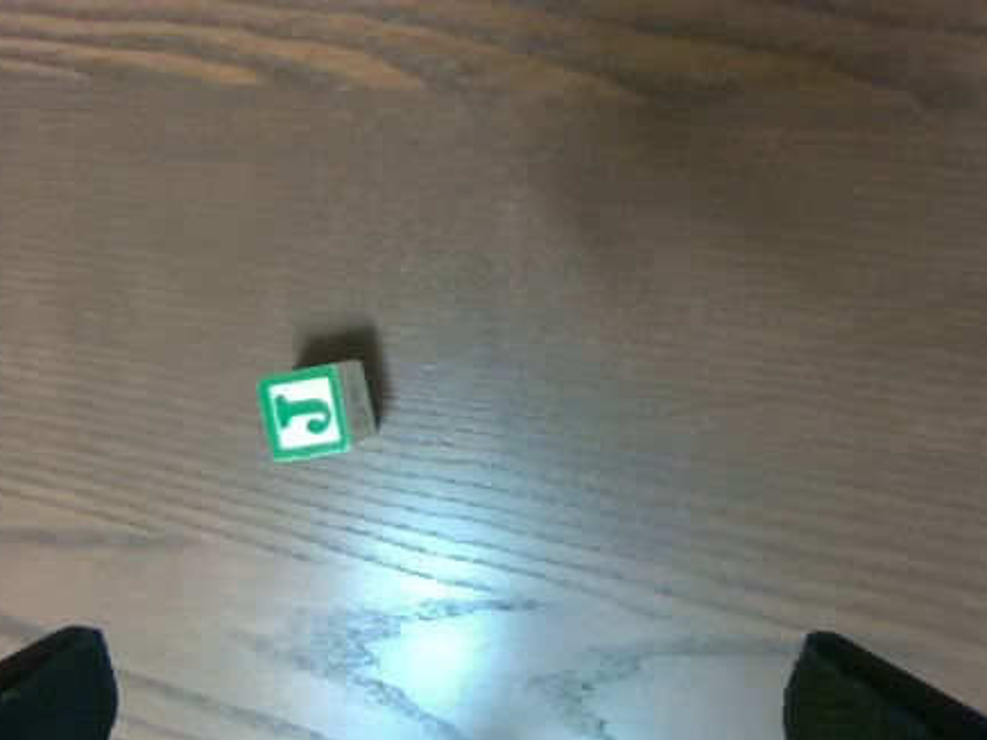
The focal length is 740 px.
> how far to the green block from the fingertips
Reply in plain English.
Around 6.3 inches to the green block.
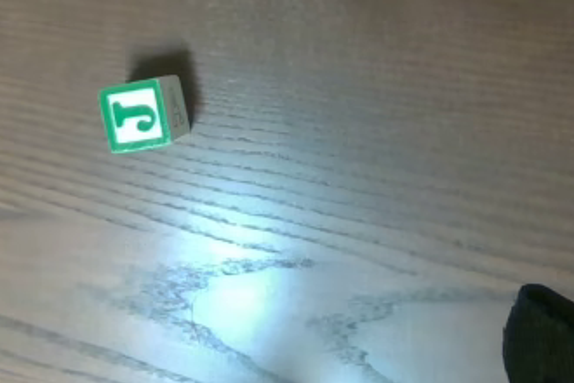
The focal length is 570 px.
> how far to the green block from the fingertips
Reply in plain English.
Around 6.3 inches to the green block.
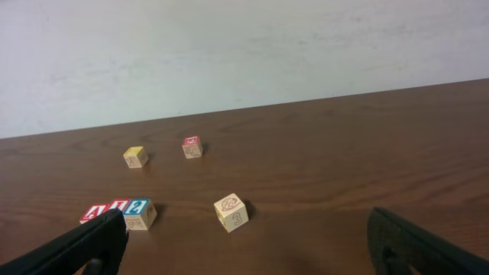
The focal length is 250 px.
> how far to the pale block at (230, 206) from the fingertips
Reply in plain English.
Around 8.5 inches to the pale block at (230, 206).
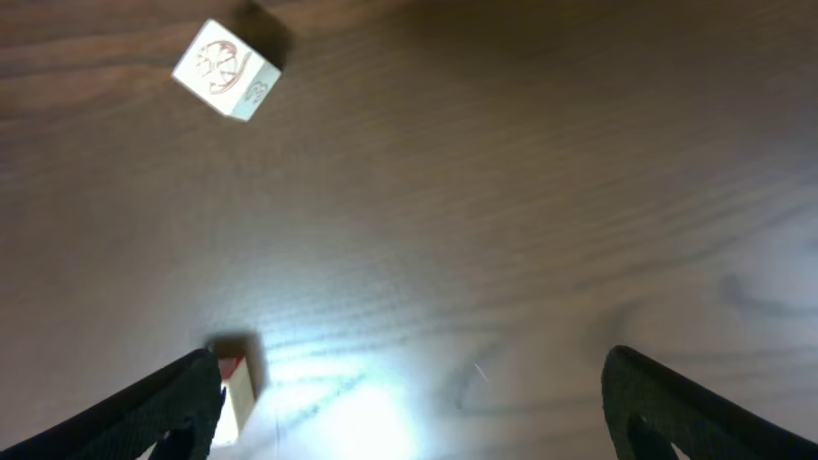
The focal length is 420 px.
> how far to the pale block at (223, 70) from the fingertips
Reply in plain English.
Around 6.1 inches to the pale block at (223, 70).
